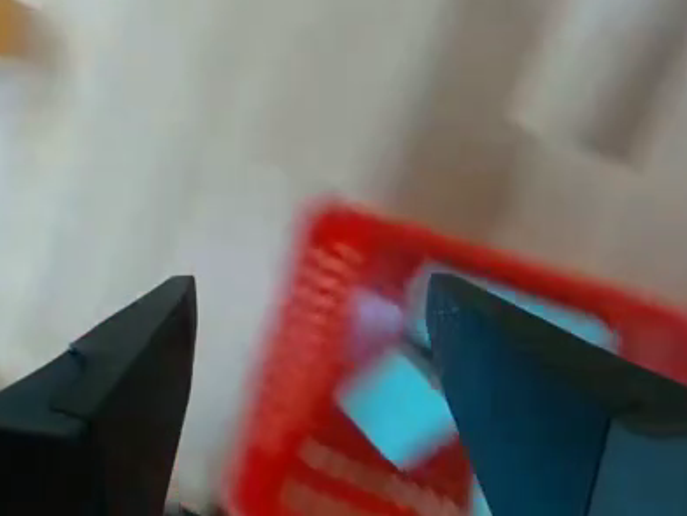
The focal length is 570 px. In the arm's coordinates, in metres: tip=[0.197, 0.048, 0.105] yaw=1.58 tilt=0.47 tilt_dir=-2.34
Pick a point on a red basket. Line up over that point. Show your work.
Red basket: pixel (311, 469)
Spot straight below the gripper: (398, 246)
Gap right in the picture ~ -0.033 m
Gap up in the picture ~ -0.088 m
Picture right, in the arm's axes = (cos(yaw), sin(yaw)) = (cos(1.58), sin(1.58)) = (-0.009, 1.000)
Picture up, in the arm's axes = (-sin(yaw), cos(yaw)) = (-1.000, -0.009)
Move = gap right * picture right + gap up * picture up = -0.033 * (-0.009, 1.000) + (-0.088) * (-1.000, -0.009) = (0.088, -0.032) m
Target = tip + move = (0.197, 0.048) + (0.088, -0.032) = (0.285, 0.016) m
Distance to move = sqrt(0.088**2 + (-0.032)**2) = 0.094 m
Lined up before the move (within 0.02 m)? 0.094 >= 0.02, so no
